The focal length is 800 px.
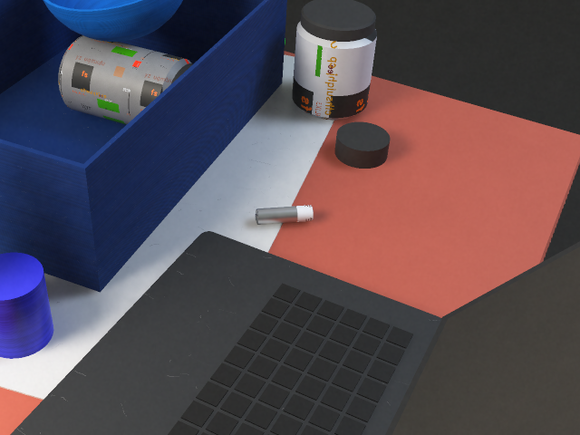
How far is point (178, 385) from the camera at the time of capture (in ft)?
1.82

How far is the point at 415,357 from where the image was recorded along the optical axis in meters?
0.59

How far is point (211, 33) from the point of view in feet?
2.99

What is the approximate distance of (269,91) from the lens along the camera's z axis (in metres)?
0.89

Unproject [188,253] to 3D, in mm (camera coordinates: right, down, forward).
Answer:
(-84, 30, 662)

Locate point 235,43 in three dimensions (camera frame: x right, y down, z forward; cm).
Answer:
(-5.2, -16.3, 75.6)

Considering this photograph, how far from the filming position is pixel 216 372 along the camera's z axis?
564 mm

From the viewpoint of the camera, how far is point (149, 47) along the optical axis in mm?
956

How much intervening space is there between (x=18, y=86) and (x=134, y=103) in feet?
0.59

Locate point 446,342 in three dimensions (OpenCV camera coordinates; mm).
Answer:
(112, 89, 575)

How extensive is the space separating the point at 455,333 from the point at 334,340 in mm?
88

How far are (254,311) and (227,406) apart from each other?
93 millimetres

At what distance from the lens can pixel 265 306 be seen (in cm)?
61.8

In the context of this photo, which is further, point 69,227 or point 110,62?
point 110,62

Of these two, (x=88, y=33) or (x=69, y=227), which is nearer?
(x=69, y=227)

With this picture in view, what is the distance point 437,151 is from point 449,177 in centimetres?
4.5

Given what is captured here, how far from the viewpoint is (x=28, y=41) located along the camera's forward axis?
0.88 meters

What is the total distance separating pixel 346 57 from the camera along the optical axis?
2.660 ft

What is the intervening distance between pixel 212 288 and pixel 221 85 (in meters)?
0.22

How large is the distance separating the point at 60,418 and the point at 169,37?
0.53 meters
